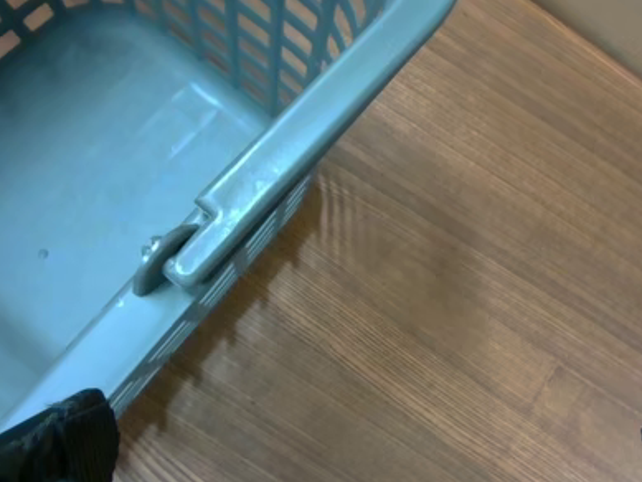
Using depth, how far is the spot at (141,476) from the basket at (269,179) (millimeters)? 325
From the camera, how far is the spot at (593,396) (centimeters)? 41.0
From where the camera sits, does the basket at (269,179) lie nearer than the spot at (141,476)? yep
